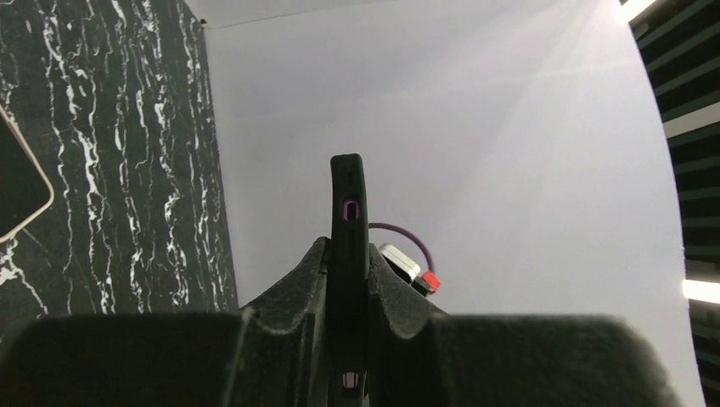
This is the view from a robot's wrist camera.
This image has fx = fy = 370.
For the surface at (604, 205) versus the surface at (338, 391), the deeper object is the surface at (604, 205).
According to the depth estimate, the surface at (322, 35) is 84.8 centimeters from the camera.
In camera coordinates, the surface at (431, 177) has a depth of 79.7 centimeters.
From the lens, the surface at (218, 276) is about 66.4 centimeters away.
